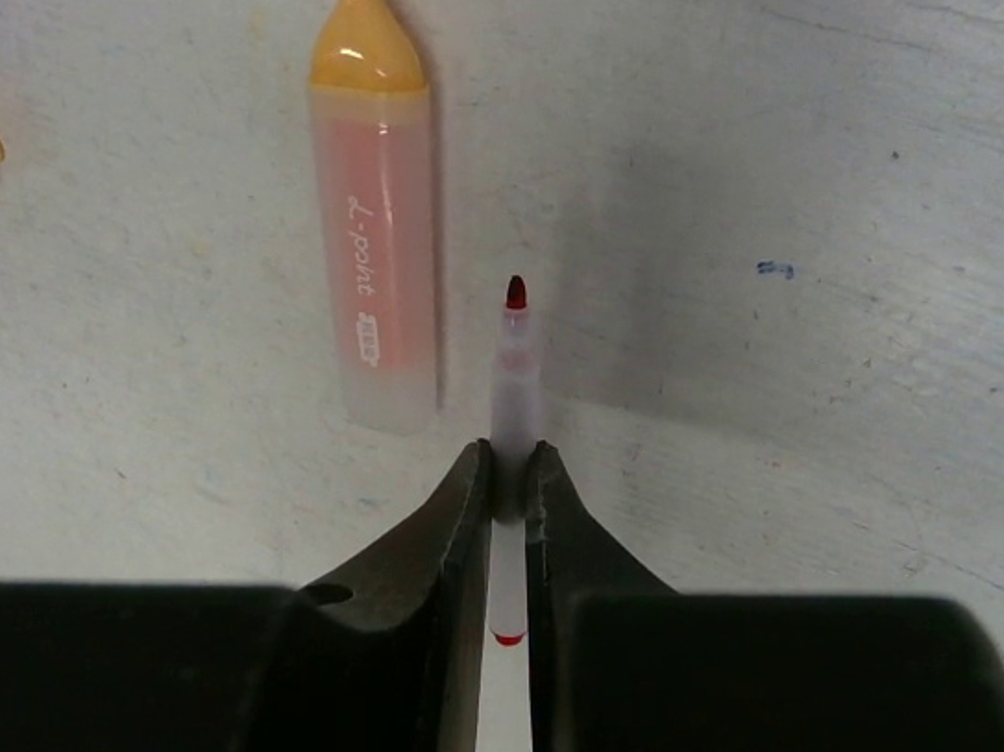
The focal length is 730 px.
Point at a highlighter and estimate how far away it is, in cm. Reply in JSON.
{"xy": [368, 85], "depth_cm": 12.7}
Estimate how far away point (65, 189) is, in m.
0.181
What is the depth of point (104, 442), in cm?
23.3
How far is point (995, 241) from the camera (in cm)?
12.1
